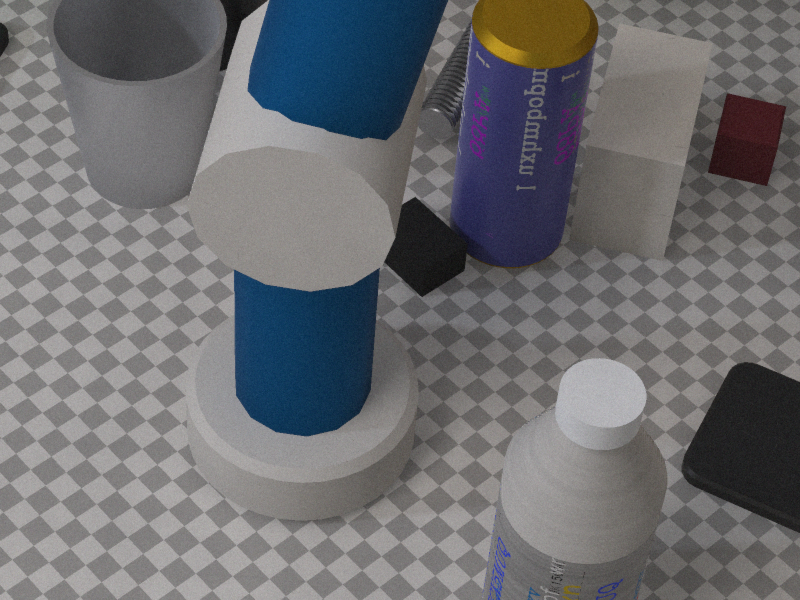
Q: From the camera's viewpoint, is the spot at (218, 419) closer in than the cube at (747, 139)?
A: Yes.
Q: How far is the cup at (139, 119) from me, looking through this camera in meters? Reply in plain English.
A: The cup at (139, 119) sits 0.902 metres from the camera.
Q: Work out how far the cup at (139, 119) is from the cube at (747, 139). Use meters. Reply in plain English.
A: The distance of the cup at (139, 119) from the cube at (747, 139) is about 0.285 metres.
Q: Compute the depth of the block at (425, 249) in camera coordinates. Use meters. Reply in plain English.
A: Along the camera's viewing axis, the block at (425, 249) is 0.928 metres out.
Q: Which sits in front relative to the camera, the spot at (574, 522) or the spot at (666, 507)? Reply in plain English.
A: Of the spot at (574, 522) and the spot at (666, 507), the one in front from the camera's view is the spot at (574, 522).
